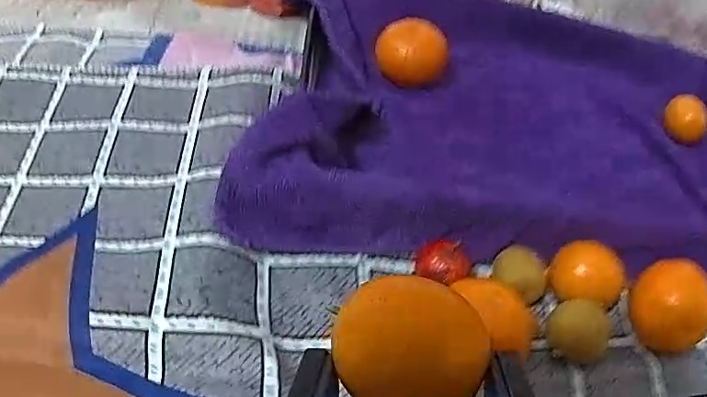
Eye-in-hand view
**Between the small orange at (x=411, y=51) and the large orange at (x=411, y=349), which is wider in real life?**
The small orange

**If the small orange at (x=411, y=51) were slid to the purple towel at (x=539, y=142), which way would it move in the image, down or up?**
Down

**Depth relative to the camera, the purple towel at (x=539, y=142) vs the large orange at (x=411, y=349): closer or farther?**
Farther

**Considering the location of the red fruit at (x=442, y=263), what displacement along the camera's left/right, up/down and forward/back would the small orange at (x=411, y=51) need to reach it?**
Right: 12mm; down: 112mm; back: 83mm

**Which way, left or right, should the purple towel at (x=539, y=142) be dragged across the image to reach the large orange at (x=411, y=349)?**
Left

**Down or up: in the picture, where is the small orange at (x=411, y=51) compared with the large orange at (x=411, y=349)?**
Up

